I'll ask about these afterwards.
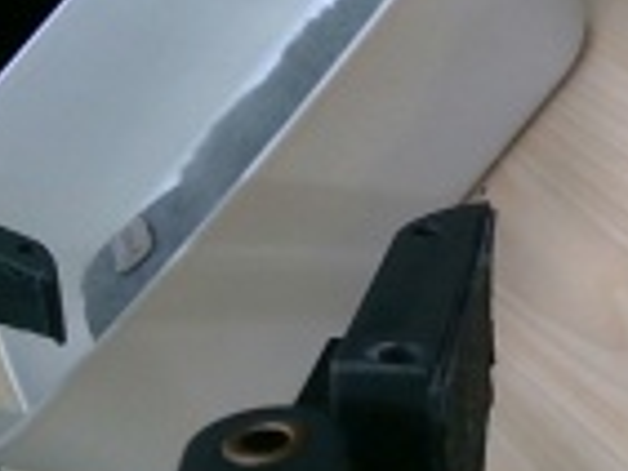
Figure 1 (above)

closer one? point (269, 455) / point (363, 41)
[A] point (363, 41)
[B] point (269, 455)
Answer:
B
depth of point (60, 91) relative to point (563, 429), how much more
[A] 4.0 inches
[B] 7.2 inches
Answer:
B
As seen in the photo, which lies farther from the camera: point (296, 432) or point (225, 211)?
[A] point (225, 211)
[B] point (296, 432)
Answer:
A
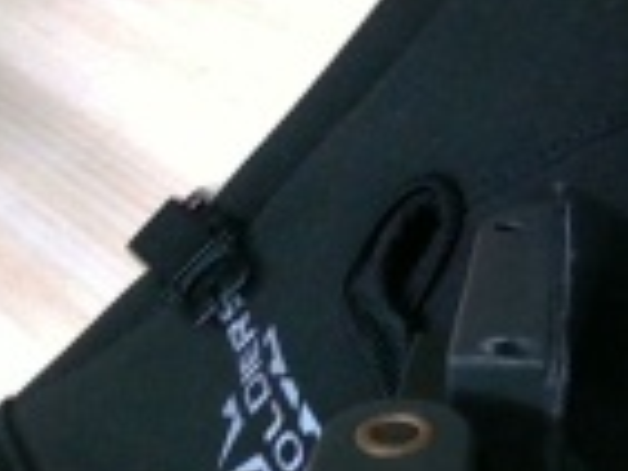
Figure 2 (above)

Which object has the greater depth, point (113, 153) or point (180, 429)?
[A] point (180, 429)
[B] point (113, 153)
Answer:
B
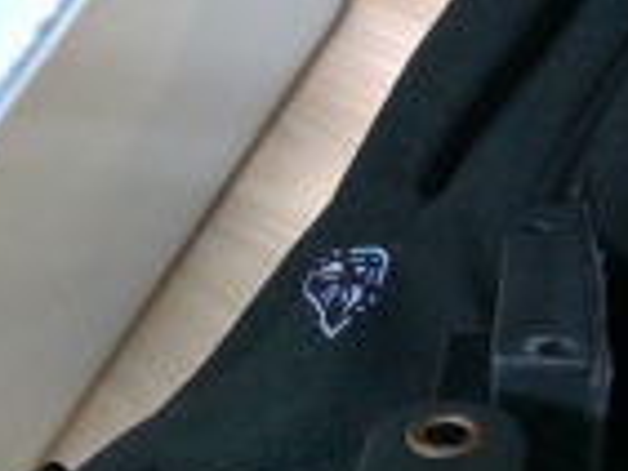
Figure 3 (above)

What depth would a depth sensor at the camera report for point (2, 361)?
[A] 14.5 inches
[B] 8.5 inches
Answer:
A
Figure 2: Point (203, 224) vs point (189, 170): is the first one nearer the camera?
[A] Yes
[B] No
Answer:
A
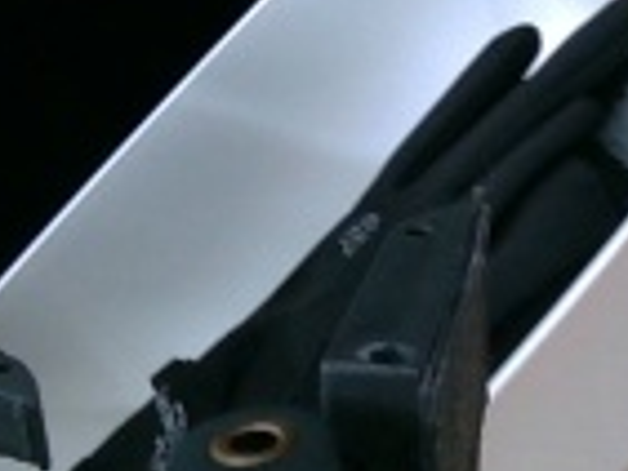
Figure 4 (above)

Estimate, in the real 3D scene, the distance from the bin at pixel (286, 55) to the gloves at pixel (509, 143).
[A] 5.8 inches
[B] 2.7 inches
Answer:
A
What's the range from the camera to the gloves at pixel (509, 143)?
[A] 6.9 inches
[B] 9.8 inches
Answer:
B
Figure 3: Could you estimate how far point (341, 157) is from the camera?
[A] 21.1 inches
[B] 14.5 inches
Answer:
B
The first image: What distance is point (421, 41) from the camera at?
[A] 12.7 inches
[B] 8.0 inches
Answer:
A
